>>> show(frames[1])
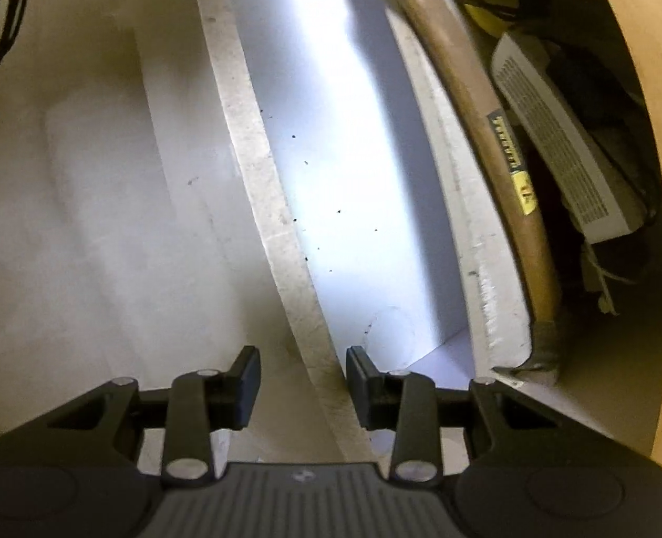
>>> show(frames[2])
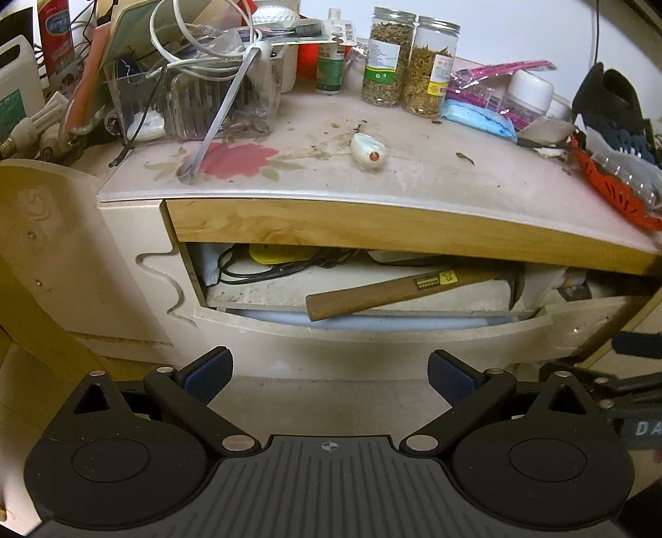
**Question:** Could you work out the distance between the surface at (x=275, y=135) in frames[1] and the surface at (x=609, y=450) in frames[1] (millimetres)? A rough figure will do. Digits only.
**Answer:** 232

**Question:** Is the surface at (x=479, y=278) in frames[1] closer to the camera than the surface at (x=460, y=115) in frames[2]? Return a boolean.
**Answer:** True

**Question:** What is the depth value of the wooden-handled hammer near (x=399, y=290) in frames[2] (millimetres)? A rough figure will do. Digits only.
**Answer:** 364

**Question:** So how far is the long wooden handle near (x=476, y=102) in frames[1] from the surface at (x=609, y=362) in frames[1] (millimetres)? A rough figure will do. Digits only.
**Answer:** 202

